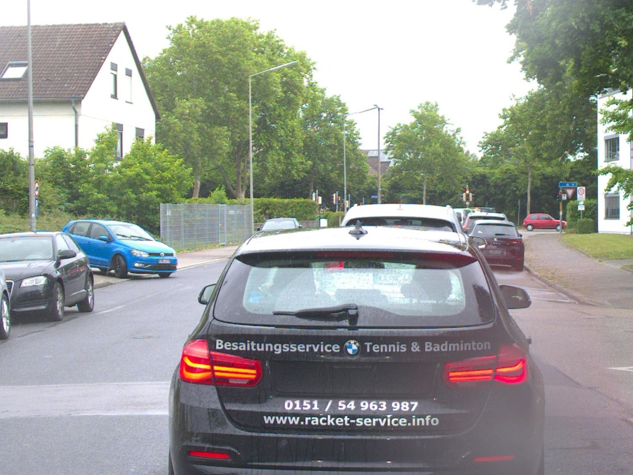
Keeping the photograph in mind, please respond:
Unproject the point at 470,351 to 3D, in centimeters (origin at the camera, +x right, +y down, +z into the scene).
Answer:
(65, 48, 626)

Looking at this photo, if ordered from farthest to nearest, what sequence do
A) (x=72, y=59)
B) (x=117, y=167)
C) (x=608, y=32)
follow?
(x=72, y=59), (x=117, y=167), (x=608, y=32)

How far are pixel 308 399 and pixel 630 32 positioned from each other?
25672mm

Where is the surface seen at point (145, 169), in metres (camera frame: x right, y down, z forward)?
(-6.63, -2.63, 57.90)

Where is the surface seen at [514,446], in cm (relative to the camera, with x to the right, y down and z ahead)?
(82, 86, 619)

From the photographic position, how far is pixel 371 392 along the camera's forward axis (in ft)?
20.7

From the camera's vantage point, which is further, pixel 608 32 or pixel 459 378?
pixel 608 32

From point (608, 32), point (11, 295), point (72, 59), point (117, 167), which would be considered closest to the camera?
point (11, 295)

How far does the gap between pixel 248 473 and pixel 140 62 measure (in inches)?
2541

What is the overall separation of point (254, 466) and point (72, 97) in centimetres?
5734

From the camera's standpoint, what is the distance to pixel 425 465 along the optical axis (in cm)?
624

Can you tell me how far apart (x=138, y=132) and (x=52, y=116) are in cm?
708

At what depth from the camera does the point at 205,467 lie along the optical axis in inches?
249

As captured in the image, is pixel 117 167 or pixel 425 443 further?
pixel 117 167

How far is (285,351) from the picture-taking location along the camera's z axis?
6.40m

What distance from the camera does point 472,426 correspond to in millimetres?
6251

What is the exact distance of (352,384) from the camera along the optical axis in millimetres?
6273

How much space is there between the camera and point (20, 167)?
5564 centimetres

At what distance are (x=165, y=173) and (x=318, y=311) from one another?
168 ft

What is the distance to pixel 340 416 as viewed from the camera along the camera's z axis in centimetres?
628

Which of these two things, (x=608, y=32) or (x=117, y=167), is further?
(x=117, y=167)

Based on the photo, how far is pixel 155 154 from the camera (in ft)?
194

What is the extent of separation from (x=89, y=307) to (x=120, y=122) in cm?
4072
